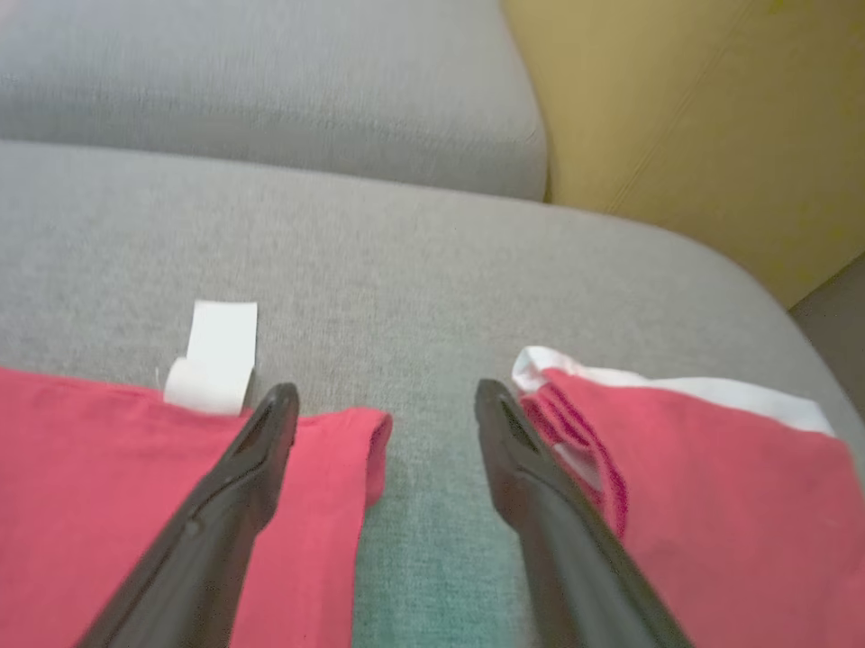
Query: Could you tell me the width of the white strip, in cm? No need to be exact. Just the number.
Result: 3
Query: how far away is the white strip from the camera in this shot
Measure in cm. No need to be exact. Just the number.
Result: 17
